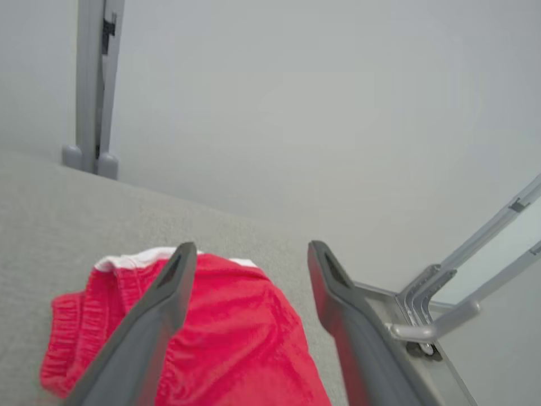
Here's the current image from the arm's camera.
the spot at pixel <329, 111> range from camera (cm) = 49.0
3D dist the spot at pixel <477, 70> to the spot at pixel <428, 85> (cm) = 8.7
farthest of the spot at pixel <349, 209> and the spot at pixel <477, 70> = spot at pixel <349, 209>
camera-to-spot at pixel <430, 290> distance (cm) = 86.5
the spot at pixel <428, 85> z-depth (cm) = 49.3
camera depth of the spot at pixel <540, 80> (cm) = 51.8
the spot at pixel <326, 271> distance from viewpoint (cm) = 9.1
